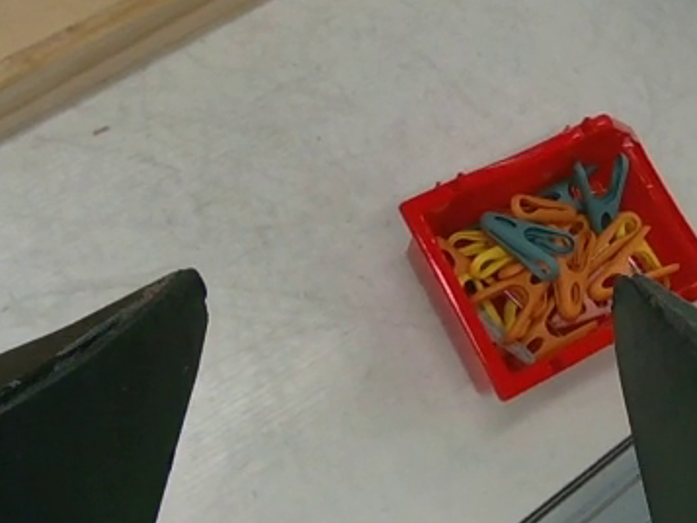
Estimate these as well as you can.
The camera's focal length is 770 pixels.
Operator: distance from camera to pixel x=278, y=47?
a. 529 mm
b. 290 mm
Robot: a.
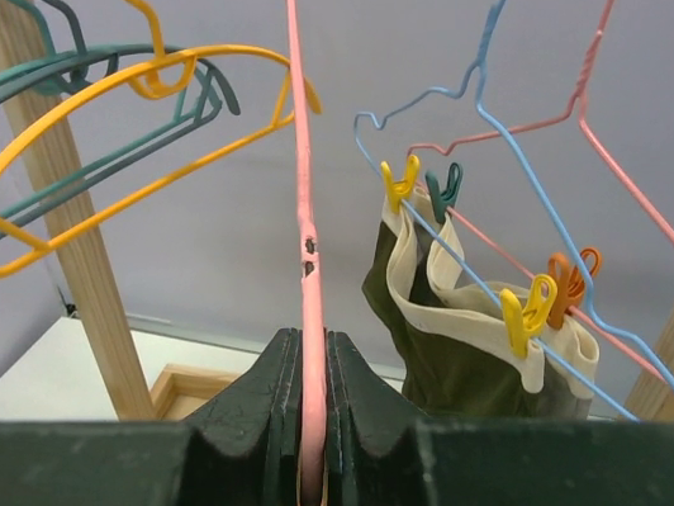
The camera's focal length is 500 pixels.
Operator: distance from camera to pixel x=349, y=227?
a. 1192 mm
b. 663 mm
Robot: b.
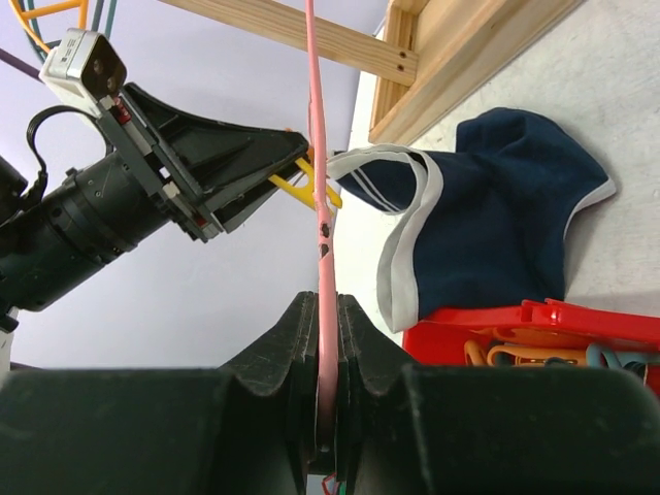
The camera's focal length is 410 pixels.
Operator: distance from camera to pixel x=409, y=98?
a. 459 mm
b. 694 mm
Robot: a.
